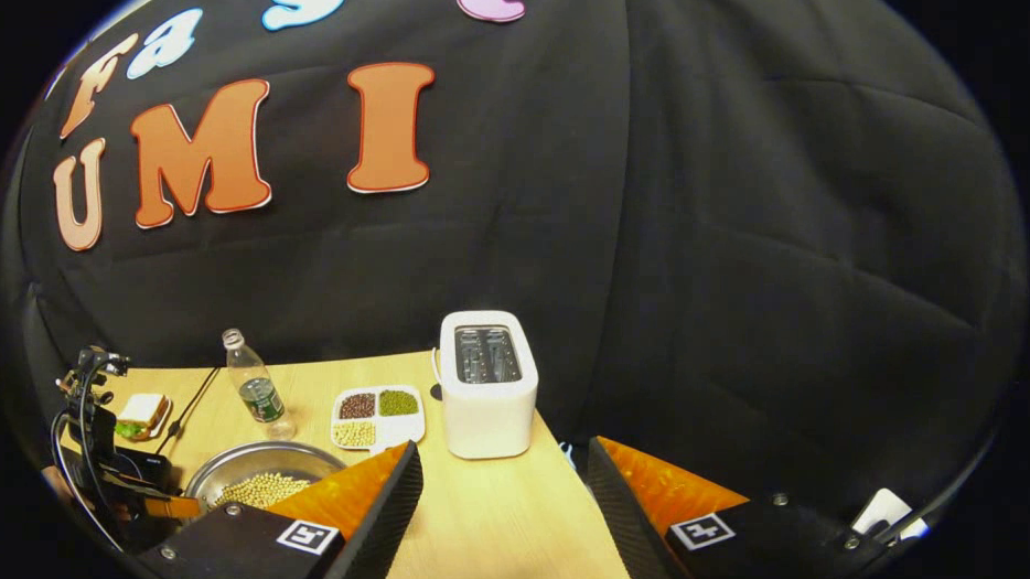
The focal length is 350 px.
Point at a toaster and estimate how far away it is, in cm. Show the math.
Pixel: (487, 384)
Edge pixels: (441, 388), (538, 380)
Apparent size = sqrt((538 - 441)^2 + (388 - 380)^2) = 97 px
Real size ≈ 11.8 cm
Distance = focal length * real size / apparent size = 350 * 11.8 / 97 = 42.6 cm
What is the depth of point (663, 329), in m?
0.699
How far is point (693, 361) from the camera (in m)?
0.630
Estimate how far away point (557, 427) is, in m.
0.979
